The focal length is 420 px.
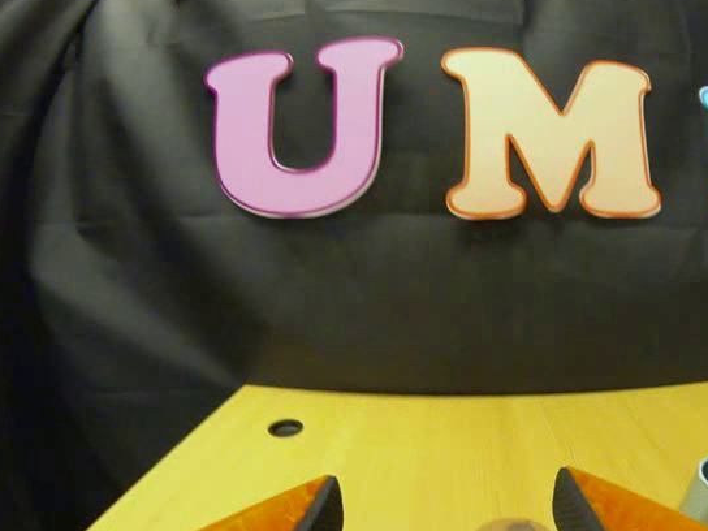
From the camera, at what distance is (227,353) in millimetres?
702

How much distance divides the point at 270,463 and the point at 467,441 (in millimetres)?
267

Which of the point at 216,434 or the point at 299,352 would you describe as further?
the point at 299,352

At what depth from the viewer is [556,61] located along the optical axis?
514 millimetres

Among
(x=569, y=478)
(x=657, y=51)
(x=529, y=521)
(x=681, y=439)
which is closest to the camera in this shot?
(x=569, y=478)

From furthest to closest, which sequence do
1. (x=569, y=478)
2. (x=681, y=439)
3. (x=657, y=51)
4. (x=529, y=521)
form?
1. (x=657, y=51)
2. (x=681, y=439)
3. (x=529, y=521)
4. (x=569, y=478)

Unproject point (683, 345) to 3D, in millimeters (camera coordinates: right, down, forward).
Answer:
(562, 149, 540)

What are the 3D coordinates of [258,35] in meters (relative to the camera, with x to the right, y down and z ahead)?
(-0.181, -0.426, 0.579)

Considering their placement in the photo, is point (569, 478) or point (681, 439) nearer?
point (569, 478)

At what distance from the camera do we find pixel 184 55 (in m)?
0.60

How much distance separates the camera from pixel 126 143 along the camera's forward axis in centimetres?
62.8

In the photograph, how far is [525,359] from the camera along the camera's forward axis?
0.60 m

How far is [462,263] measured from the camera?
59.2 cm

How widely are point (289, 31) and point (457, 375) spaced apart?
69.2 centimetres

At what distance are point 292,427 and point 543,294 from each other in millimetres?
442

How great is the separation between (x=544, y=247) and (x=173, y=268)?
1.957 ft

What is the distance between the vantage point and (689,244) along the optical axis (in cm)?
51.4

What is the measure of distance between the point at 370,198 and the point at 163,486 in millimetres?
520

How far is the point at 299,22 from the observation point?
1.859 feet

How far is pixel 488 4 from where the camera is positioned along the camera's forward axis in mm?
517

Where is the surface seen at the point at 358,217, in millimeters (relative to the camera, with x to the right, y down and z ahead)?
(5, -78, 603)

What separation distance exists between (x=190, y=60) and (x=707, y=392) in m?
1.12

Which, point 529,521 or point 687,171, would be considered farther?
point 687,171
